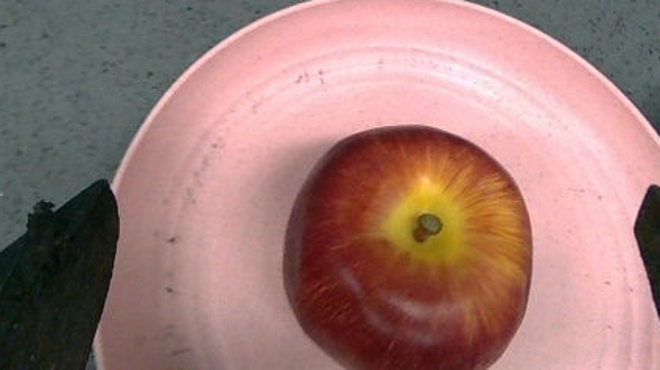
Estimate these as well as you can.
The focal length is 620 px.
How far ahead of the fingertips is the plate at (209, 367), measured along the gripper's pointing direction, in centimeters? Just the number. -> 5.9
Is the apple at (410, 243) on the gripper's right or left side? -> right
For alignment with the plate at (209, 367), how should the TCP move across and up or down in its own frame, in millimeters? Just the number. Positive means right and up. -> (-46, -122)
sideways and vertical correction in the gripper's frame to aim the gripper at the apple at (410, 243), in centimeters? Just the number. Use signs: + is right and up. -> (1.6, -5.4)
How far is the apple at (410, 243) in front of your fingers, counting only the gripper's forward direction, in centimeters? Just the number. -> 4.8
